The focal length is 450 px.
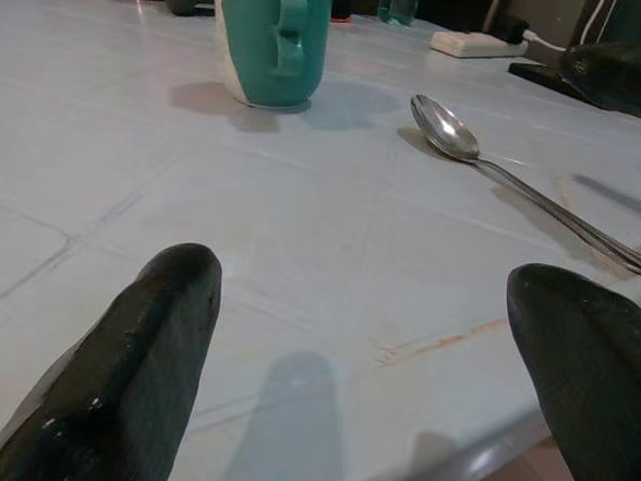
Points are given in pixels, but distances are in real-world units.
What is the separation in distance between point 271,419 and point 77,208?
0.132 meters

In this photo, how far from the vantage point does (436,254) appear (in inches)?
7.74

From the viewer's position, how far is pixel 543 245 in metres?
0.214

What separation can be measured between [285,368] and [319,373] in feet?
0.035

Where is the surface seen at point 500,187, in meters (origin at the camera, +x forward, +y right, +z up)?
(0.264, 0.109, 0.032)

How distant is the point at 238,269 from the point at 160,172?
0.089m

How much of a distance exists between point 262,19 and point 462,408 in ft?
0.808

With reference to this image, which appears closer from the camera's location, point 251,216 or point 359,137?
point 251,216

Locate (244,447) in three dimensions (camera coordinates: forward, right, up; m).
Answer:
(0.113, -0.019, -0.053)

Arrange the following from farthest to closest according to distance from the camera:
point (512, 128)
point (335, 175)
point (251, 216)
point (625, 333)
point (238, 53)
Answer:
point (512, 128), point (238, 53), point (335, 175), point (251, 216), point (625, 333)

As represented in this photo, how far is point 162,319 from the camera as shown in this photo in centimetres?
6.9

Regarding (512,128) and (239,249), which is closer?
(239,249)

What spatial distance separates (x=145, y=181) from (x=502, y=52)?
65.7 centimetres

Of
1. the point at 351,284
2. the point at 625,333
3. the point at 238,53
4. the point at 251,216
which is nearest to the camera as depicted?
the point at 625,333

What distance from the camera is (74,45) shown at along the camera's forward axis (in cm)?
41.7

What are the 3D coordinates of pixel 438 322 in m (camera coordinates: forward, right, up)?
(0.160, 0.043, -0.030)

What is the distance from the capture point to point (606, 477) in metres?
0.065

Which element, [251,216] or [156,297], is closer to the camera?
[156,297]

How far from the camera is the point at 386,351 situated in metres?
0.145

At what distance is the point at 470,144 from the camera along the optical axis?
0.285 m

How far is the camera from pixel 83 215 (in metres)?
0.189

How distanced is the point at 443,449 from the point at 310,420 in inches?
1.47

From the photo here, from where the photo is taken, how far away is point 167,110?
301 mm
